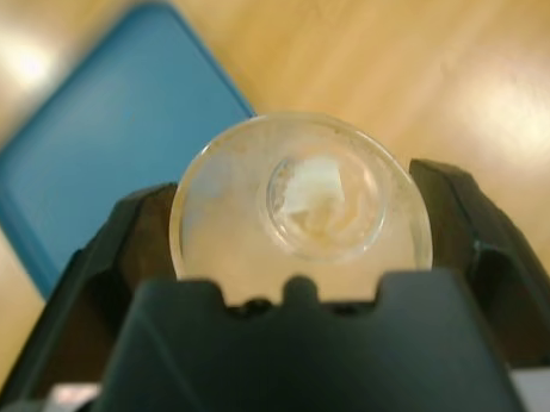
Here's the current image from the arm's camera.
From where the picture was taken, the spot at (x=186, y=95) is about 11.2 in away.
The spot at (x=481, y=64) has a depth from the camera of 8.9 in.
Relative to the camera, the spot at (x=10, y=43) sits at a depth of 13.0 in.
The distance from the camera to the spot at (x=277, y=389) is 1.7 in.
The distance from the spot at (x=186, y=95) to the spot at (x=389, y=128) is 6.3 in.
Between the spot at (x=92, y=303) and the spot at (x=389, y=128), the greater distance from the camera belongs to the spot at (x=389, y=128).
